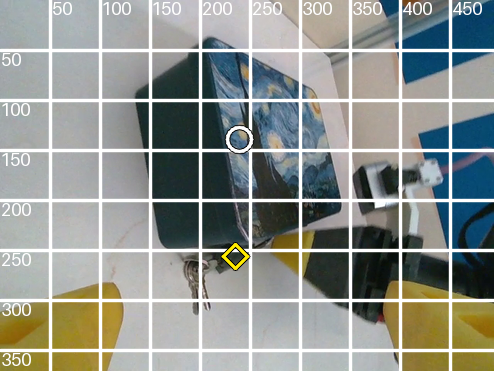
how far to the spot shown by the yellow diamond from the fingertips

15.4 cm.

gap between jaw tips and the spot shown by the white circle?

11.0 cm.

